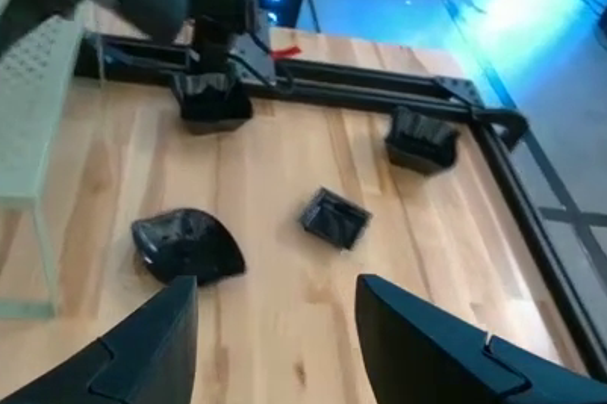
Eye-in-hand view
Prompt: How wide should I open the fingers to get around the square mini plate at column 332, row 218?
Response: 6.0 cm

